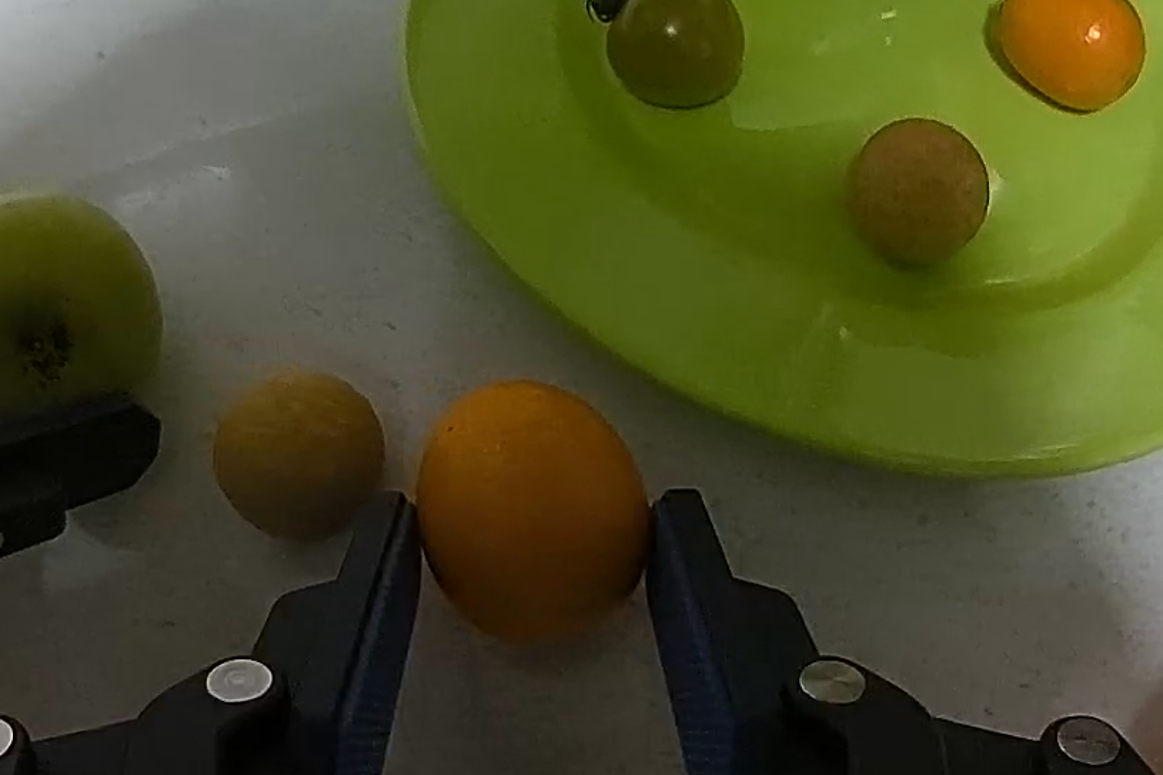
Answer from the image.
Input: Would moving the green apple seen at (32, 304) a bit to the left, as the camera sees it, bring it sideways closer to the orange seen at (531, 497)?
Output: No.
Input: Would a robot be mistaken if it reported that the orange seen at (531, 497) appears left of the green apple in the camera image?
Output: Yes.
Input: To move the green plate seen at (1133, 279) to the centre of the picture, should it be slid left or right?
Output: Left.
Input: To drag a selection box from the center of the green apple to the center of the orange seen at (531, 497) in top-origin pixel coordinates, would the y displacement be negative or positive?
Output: Positive.
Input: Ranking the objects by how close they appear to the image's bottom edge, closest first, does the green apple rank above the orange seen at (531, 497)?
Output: No.
